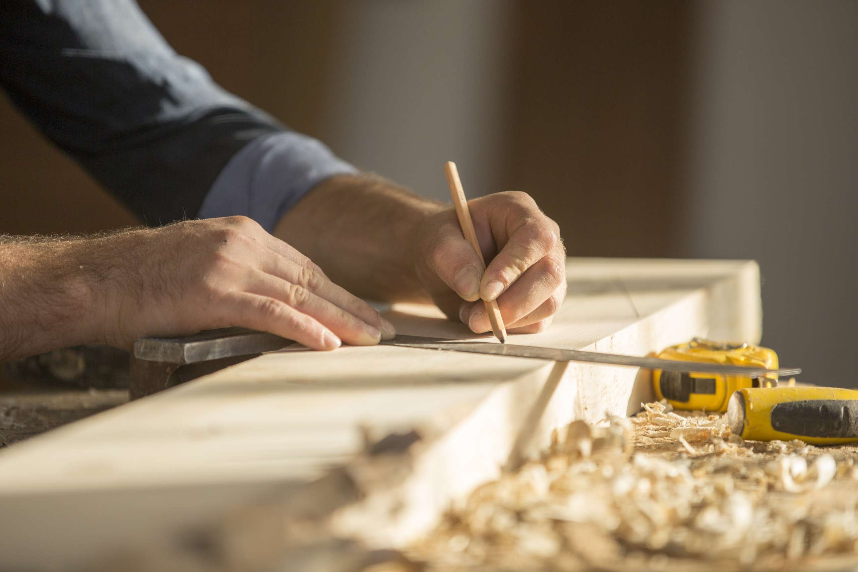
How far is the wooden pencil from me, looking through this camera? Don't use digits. Six hundred eighty-five millimetres.
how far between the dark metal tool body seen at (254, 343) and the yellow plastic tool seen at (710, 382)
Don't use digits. Two hundred fifty-four millimetres.
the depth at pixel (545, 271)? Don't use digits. Six hundred sixty-two millimetres.
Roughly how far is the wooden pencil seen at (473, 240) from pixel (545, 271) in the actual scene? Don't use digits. Fifty millimetres.
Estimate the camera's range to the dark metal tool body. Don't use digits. Six hundred twenty-six millimetres.
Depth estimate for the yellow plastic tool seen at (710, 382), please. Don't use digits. Six hundred forty-five millimetres.
